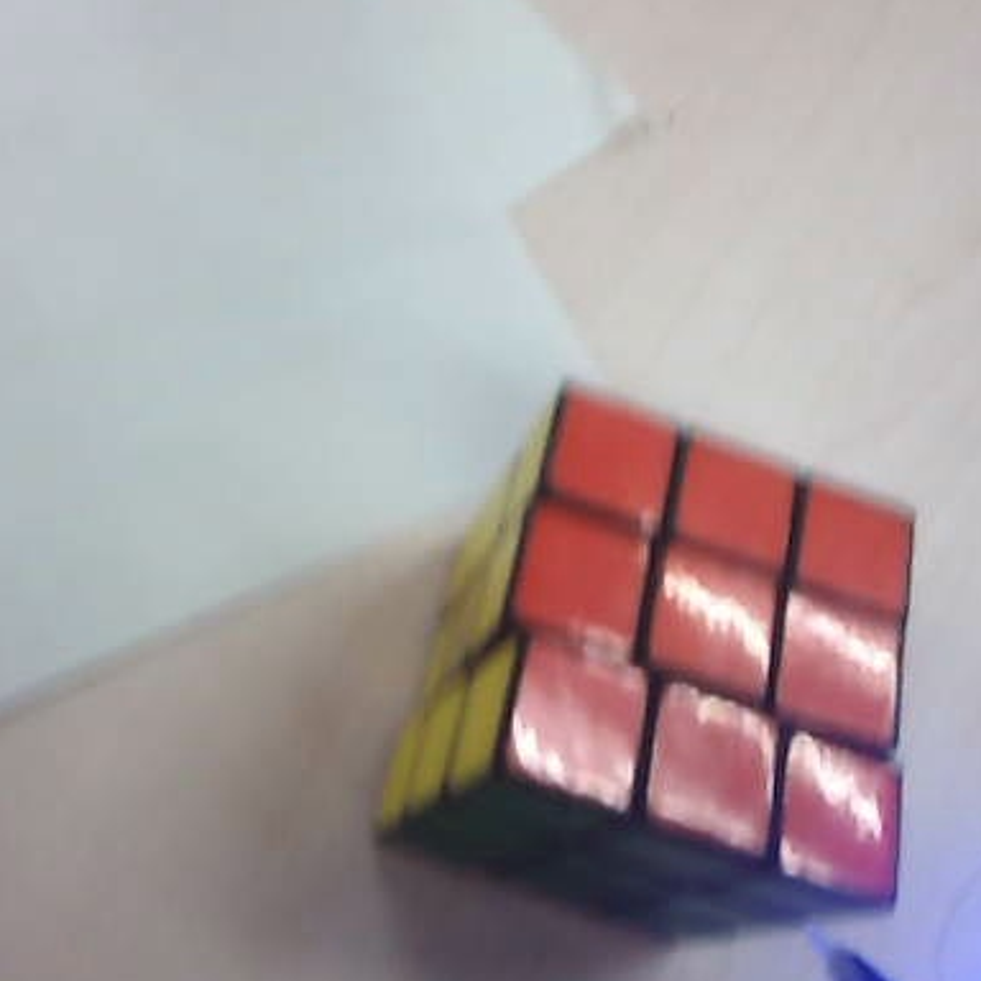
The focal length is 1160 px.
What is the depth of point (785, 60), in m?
0.287
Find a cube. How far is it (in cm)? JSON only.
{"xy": [650, 734], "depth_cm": 14.5}
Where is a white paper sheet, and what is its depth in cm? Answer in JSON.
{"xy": [98, 287], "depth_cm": 20.8}
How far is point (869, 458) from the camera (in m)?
0.249
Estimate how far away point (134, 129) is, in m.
0.222
